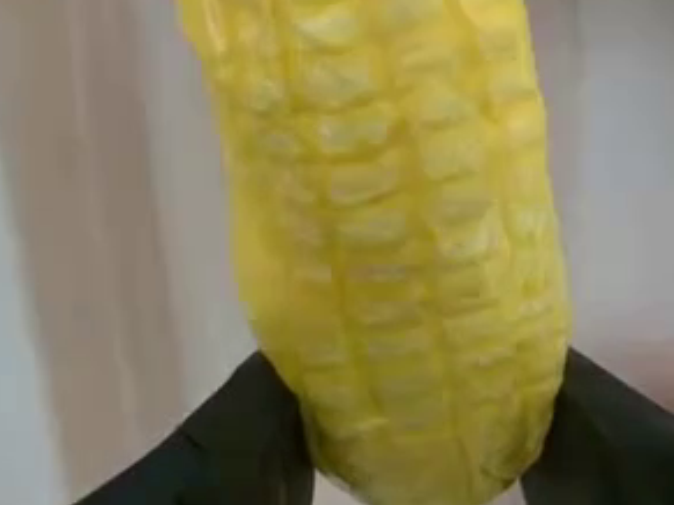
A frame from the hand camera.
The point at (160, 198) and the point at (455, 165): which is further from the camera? The point at (160, 198)
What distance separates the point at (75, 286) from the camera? 183mm
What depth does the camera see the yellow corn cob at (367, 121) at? 72mm
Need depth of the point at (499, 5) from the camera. 73mm
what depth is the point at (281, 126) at 73mm
